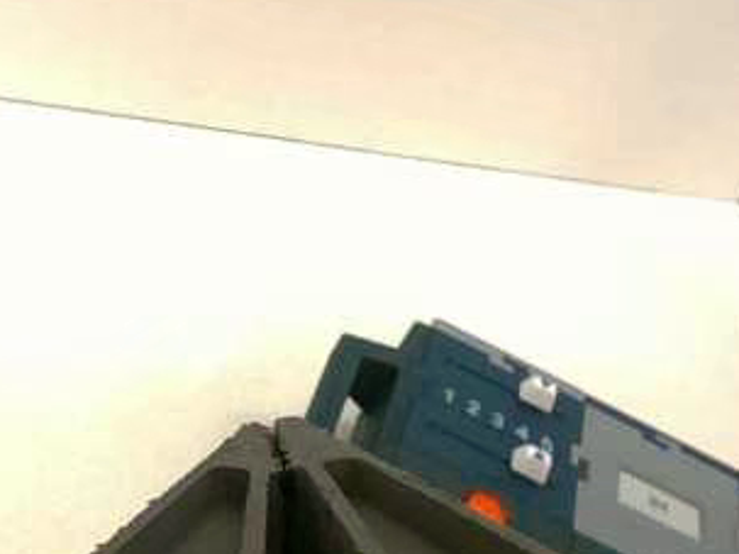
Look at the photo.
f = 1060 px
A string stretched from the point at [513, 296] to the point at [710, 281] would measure 237 mm.
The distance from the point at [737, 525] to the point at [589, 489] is 93 mm.
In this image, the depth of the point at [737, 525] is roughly 618 mm.
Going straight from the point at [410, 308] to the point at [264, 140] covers 195 mm.
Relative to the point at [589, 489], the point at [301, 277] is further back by 172 mm.
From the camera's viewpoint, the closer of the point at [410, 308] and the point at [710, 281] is the point at [410, 308].
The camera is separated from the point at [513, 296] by 848 mm.
